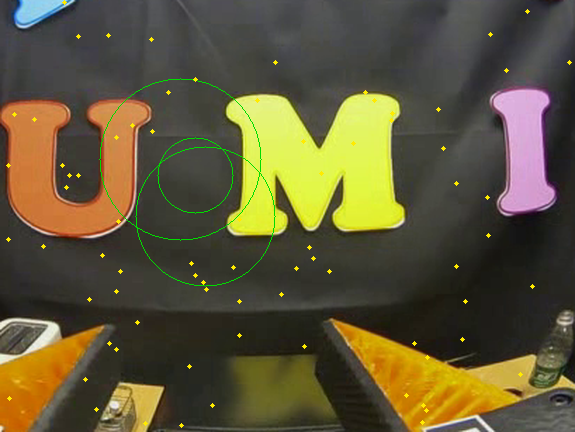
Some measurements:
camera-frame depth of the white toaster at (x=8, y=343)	54.7 cm.
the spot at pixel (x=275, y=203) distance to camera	77.4 cm.
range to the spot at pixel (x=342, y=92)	77.6 cm.
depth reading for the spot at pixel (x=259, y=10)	73.6 cm.
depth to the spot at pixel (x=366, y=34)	76.3 cm.
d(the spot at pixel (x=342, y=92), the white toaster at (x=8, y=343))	73.0 cm.
